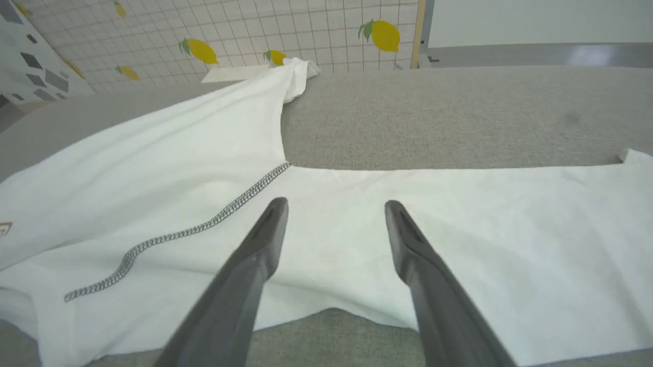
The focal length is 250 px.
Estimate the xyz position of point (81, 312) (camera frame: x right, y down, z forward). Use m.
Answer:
(-0.161, 0.085, 0.157)

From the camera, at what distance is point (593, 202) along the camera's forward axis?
170mm

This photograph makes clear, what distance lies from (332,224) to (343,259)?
2.6cm

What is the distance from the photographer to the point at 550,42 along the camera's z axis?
829 mm

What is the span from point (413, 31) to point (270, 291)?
788 millimetres

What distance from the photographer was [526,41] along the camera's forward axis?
2.750ft

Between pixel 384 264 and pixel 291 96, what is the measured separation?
207mm

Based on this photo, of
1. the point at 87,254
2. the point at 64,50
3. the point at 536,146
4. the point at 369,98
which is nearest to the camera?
the point at 87,254

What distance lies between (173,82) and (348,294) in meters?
1.080

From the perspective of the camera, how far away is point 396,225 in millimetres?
98

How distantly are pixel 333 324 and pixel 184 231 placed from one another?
12.1 cm

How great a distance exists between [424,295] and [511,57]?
1133 millimetres

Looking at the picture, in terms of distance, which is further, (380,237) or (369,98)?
(369,98)

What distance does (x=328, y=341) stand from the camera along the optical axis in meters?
0.136

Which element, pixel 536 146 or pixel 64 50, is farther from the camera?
pixel 64 50

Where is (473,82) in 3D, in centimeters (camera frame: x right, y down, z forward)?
(16.5, -11.2, 27.8)

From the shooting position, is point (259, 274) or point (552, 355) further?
point (552, 355)

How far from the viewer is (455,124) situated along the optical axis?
0.231 m

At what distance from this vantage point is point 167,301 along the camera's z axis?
15.8 cm

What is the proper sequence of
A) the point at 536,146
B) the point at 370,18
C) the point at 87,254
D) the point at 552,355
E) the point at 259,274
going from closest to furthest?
1. the point at 259,274
2. the point at 552,355
3. the point at 87,254
4. the point at 536,146
5. the point at 370,18

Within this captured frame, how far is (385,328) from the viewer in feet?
0.448

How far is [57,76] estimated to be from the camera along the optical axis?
951 mm

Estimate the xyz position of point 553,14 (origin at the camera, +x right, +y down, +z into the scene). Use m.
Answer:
(0.727, -0.540, 0.760)
